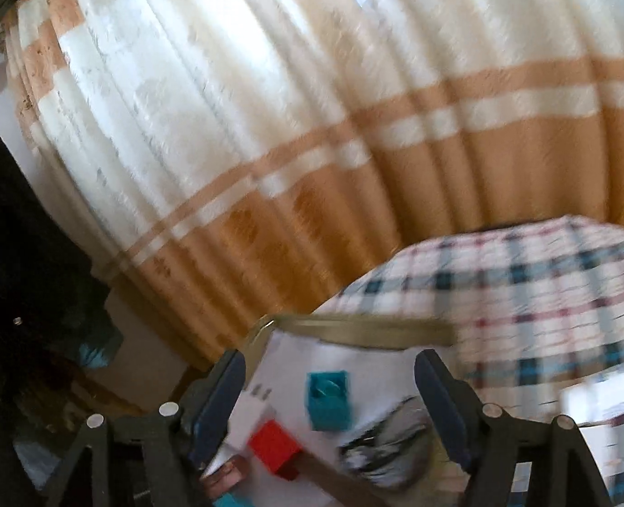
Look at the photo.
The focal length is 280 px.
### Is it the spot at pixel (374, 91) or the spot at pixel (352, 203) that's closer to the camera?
spot at pixel (374, 91)

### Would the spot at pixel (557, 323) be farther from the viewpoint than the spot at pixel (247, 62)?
nope

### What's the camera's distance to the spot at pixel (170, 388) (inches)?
47.0

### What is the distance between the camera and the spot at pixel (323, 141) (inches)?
16.7

